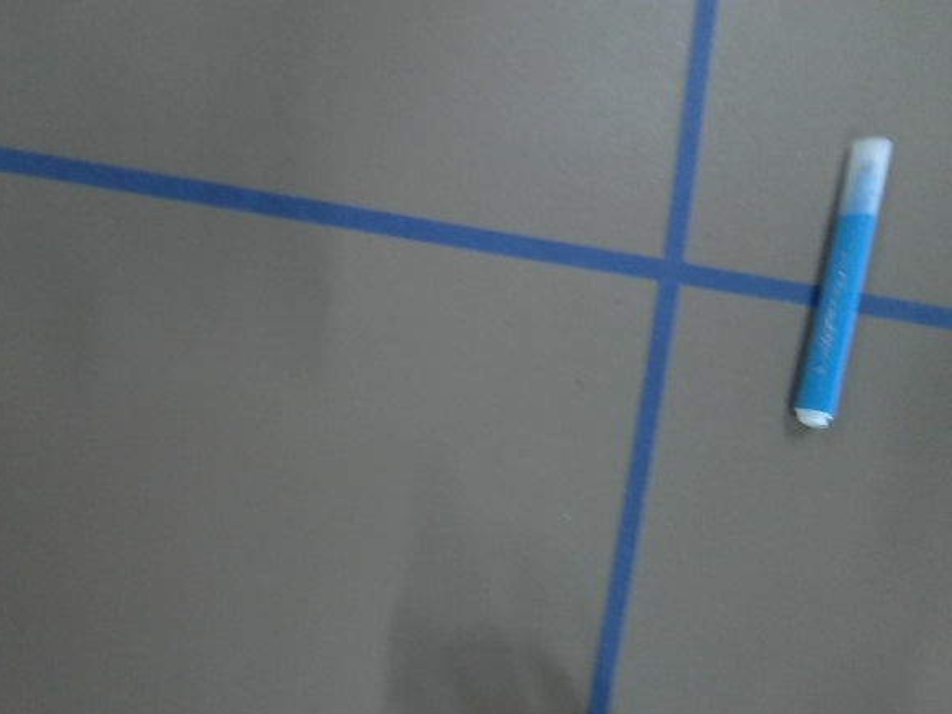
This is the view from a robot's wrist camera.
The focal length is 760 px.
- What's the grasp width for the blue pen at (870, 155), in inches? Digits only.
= 0.7
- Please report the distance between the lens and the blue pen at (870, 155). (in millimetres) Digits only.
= 343
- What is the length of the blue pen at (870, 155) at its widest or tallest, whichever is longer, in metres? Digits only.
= 0.134
